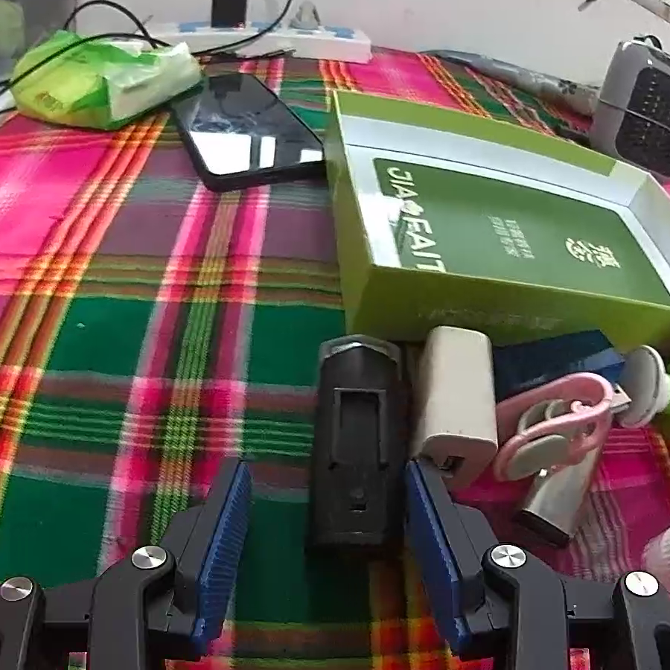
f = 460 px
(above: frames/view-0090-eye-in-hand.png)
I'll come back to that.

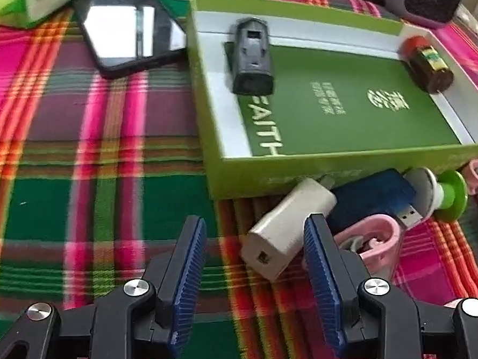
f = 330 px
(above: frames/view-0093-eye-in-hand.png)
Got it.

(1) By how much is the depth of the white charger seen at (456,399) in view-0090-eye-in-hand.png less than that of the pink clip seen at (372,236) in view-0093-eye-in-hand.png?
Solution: 2.5 cm
